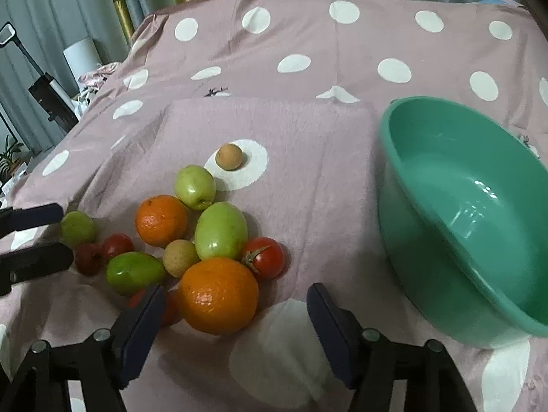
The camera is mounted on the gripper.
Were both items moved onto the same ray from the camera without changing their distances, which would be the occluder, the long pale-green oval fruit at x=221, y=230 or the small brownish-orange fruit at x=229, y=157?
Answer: the long pale-green oval fruit
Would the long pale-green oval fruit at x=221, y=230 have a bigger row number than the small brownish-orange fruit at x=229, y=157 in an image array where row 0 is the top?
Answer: yes
